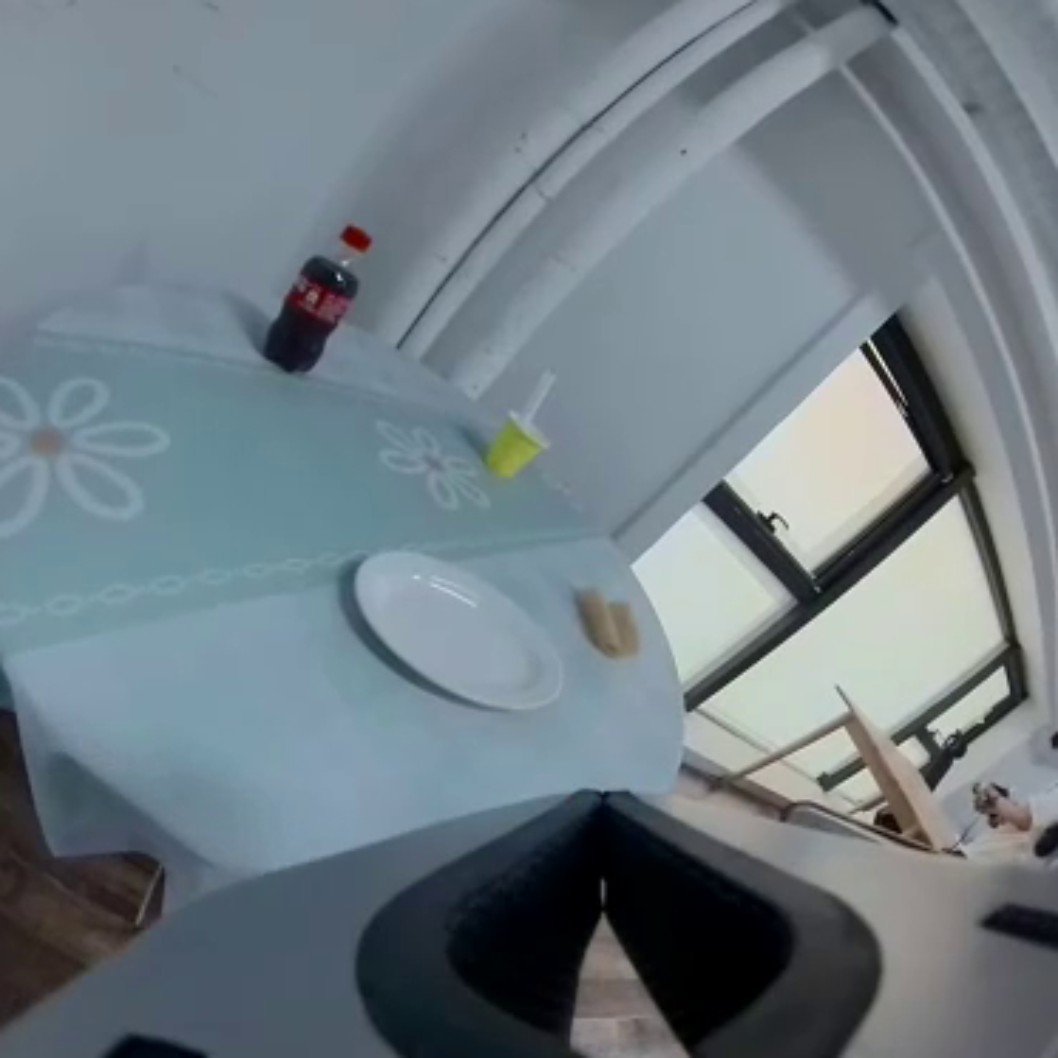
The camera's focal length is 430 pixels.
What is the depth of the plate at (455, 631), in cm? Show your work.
Physical size ≈ 17.3 cm
Opposite edges: (355, 569), (557, 695)
Apparent size = √((557 - 355)² + (695 - 569)²) = 238 px
Distance from the camera = focal length × physical size / apparent size = 430 × 17.3 / 238 = 31.3 cm
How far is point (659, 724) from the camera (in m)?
0.439
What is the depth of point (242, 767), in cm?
14.9
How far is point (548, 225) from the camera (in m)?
0.623
